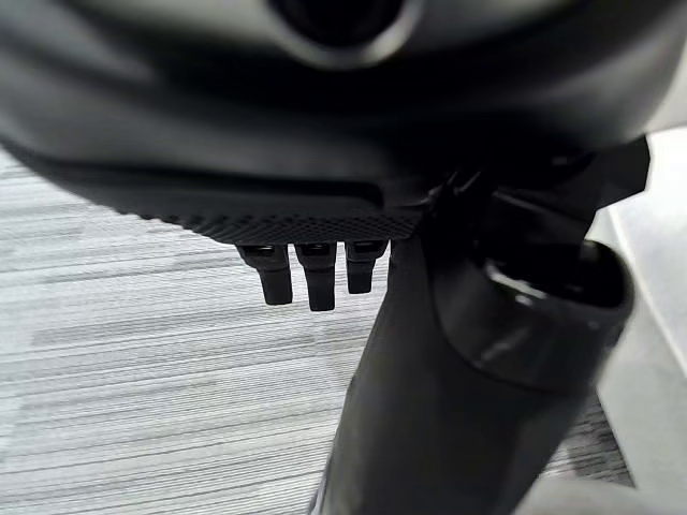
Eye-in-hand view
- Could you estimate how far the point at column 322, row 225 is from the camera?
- Approx. 79 millimeters
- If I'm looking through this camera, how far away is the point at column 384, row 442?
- Approx. 80 millimeters
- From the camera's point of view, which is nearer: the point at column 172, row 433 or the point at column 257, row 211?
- The point at column 257, row 211
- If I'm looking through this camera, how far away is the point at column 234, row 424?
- Approx. 547 millimeters
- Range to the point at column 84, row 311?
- Approx. 615 millimeters
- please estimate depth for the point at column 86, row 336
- Approx. 598 millimeters
